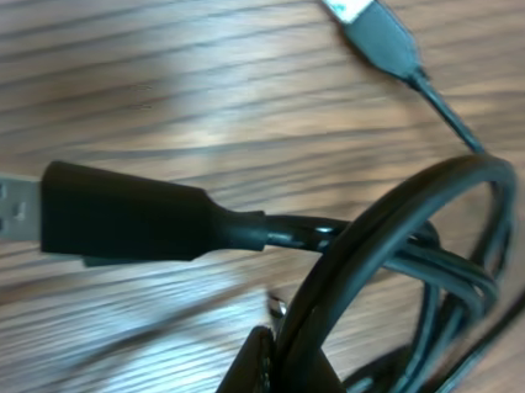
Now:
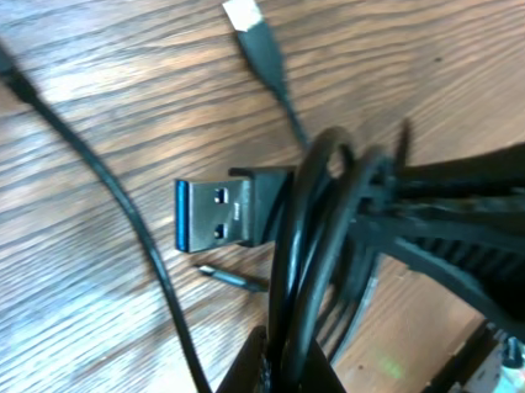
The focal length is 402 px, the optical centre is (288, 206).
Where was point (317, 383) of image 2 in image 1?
on the gripper
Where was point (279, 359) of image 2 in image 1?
on the gripper
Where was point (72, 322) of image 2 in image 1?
hidden
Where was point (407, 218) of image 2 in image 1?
moved
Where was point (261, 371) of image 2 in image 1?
on the gripper
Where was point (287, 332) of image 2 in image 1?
on the gripper
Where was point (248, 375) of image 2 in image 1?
on the gripper
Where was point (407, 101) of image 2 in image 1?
out of view
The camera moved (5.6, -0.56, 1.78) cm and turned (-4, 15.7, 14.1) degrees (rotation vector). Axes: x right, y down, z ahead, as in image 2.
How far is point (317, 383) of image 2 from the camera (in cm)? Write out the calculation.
Same point in image 1: it moves with the camera, so can't triangulate
Depth by eye: about 6.6 cm
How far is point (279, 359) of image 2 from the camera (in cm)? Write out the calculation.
Same point in image 1: it moves with the camera, so can't triangulate
Depth by eye: about 7.6 cm
